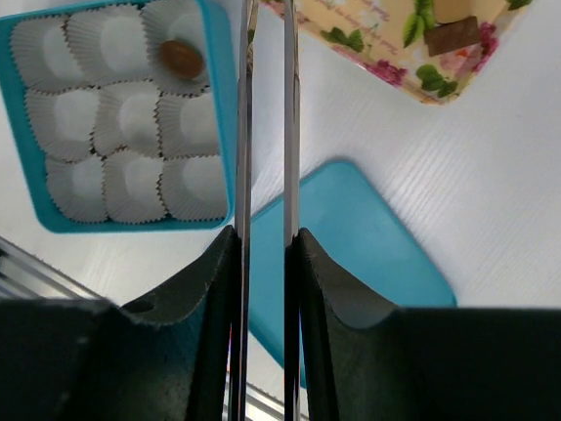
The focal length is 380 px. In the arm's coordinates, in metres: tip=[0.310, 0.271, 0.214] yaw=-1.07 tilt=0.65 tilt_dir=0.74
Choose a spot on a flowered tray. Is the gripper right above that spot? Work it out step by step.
Flowered tray: at (365, 3)
Where the gripper would land: (310, 153)
Error right in the picture ≈ 0.039 m
Error up in the picture ≈ 0.119 m
Picture right, in the arm's axes = (cos(yaw), sin(yaw)) = (cos(-1.07), sin(-1.07)) = (0.480, -0.877)
Picture up, in the arm's axes = (-sin(yaw), cos(yaw)) = (0.877, 0.480)
Move = error right * picture right + error up * picture up = 0.039 * (0.480, -0.877) + 0.119 * (0.877, 0.480) = (0.123, 0.023) m
New position = tip + move = (0.310, 0.271) + (0.123, 0.023) = (0.433, 0.294) m
Length of the move = sqrt(0.123^2 + 0.023^2) = 0.125 m
Lined up (within 0.02 m)? 0.125 >= 0.02, so no
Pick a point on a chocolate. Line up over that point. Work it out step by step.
Chocolate: at (450, 37)
Where the gripper would land: (310, 153)
Error right in the picture ≈ 0.101 m
Error up in the picture ≈ 0.092 m
Picture right, in the arm's axes = (cos(yaw), sin(yaw)) = (cos(-1.07), sin(-1.07)) = (0.480, -0.877)
Picture up, in the arm's axes = (-sin(yaw), cos(yaw)) = (0.877, 0.480)
Move = error right * picture right + error up * picture up = 0.101 * (0.480, -0.877) + 0.092 * (0.877, 0.480) = (0.129, -0.044) m
New position = tip + move = (0.310, 0.271) + (0.129, -0.044) = (0.439, 0.227) m
Length of the move = sqrt(0.129^2 + (-0.044)^2) = 0.136 m
Lined up already (within 0.02 m)? 0.136 >= 0.02, so no
